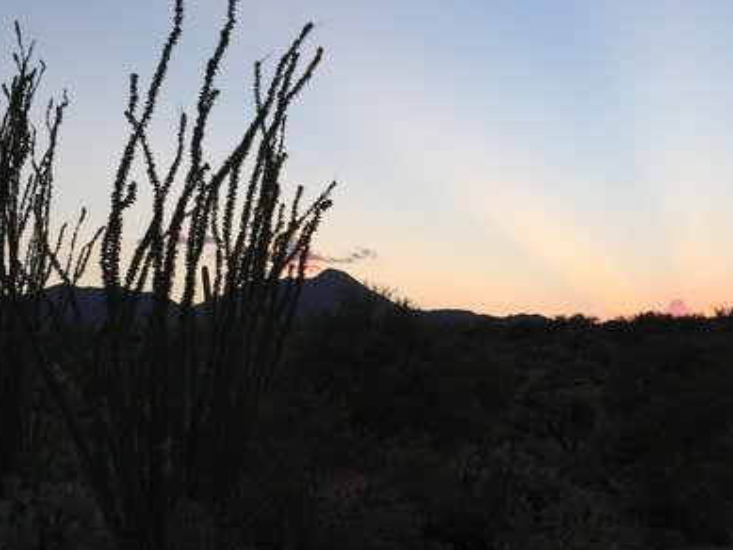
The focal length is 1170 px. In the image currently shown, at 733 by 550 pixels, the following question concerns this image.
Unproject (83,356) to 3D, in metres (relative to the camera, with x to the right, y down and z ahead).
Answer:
(-1.79, 0.52, 7.41)

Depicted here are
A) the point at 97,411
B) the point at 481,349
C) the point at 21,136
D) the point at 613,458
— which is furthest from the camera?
the point at 481,349

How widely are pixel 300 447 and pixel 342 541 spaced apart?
1.56 m

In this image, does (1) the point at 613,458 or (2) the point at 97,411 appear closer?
(2) the point at 97,411

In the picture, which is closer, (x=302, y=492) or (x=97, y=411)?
(x=97, y=411)

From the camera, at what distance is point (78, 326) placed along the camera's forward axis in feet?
24.8

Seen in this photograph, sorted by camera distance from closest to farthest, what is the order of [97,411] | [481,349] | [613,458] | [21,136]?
[97,411], [21,136], [613,458], [481,349]

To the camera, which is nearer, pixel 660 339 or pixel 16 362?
pixel 16 362

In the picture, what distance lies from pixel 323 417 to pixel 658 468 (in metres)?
4.58

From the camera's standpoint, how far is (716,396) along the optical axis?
18.3 meters

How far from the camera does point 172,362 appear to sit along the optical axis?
751 centimetres

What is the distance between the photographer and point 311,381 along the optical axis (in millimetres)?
19736

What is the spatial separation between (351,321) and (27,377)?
9.87 metres

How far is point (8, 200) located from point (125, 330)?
3.57m

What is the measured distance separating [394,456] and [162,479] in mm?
6793

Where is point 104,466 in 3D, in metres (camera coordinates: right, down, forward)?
(-1.67, 1.22, 7.40)

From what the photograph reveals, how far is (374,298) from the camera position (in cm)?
2131

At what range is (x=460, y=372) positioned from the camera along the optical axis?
19686mm

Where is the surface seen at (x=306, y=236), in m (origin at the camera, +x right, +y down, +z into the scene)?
(-0.40, -0.25, 7.82)

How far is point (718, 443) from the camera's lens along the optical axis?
1692 centimetres

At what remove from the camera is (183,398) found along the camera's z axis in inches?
295

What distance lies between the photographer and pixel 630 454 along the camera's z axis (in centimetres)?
1774

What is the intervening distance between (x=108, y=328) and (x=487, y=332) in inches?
1525
